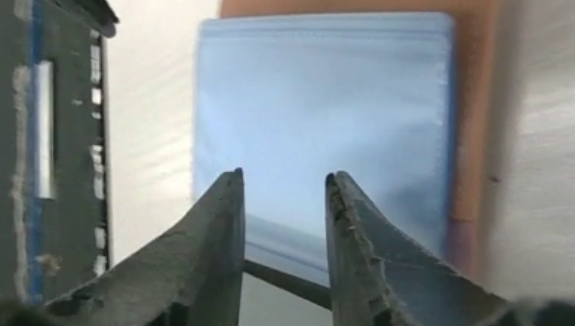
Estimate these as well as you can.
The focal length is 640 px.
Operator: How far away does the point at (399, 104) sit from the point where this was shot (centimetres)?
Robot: 15.5 cm
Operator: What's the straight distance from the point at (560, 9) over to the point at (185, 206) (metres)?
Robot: 0.143 m
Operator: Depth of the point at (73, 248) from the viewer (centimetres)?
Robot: 28.8 cm
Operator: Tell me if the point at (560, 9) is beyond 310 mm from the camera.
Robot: no
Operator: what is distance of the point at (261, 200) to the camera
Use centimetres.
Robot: 19.1 cm
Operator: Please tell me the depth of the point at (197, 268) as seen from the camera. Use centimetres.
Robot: 9.0 cm
